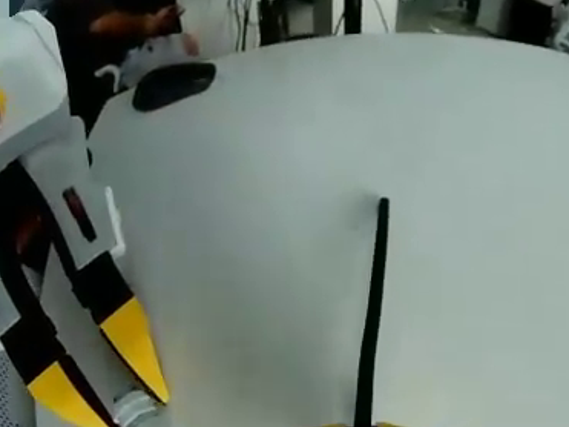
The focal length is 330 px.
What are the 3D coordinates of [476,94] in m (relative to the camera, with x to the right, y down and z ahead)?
(0.194, -0.137, 0.289)

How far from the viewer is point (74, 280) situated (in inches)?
4.60

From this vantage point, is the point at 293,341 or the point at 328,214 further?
the point at 328,214

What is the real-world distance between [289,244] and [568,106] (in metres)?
0.399

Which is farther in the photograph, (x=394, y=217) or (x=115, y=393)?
(x=394, y=217)

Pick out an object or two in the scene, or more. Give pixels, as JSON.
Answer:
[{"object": "cable", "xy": [376, 286]}]

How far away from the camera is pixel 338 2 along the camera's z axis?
4.975 ft

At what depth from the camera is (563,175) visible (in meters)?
0.196

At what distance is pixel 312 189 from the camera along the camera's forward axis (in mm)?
208

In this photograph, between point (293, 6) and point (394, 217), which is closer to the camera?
point (394, 217)

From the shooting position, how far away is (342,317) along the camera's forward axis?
14.6cm

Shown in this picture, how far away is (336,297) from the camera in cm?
15.4

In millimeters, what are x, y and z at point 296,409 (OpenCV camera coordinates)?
(2, 82, 120)

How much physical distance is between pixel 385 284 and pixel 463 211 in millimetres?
77

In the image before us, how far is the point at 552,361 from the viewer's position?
0.107 m

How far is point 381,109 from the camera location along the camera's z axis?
270 mm

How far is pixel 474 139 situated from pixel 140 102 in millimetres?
340

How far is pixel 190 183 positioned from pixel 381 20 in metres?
1.830
